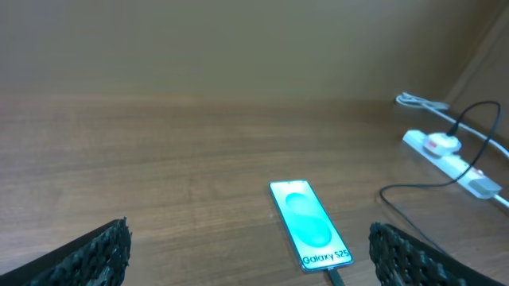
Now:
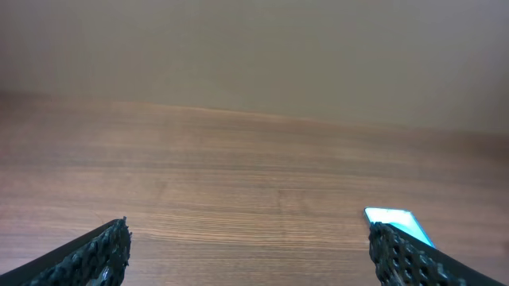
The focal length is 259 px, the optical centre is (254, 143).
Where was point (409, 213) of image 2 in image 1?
[306, 182]
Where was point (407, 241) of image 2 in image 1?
on the gripper
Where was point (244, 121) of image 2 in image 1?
[151, 108]
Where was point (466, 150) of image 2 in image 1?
[355, 117]
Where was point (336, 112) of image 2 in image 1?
[246, 90]
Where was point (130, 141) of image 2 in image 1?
[9, 144]
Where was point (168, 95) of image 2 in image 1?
[55, 84]
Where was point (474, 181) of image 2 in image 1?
[358, 145]
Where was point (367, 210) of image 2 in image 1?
[272, 185]
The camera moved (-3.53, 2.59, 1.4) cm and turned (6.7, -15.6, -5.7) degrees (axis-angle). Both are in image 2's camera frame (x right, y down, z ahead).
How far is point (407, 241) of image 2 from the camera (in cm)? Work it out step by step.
In image 1: it moves with the camera, so can't triangulate
Estimated depth ≈ 7.7 cm
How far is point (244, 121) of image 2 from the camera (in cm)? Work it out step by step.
In image 1: (151, 108)
Lens distortion: small
Corrected for the turn = (151, 108) rotated by (-6.7, 15.6, 5.7) degrees = (229, 134)
Parallax in x = 229 - 244 = -15 px
Pixels from centre = 229 - 254 = -25 px
Depth = (focal length * move right - pixels from centre * move ahead) / parallax = (259 * (-3.53) - (-25) * 1.4) / (-15) = (-914.27 - (-35)) / (-15) = -879.27 / (-15) = 58.6 cm
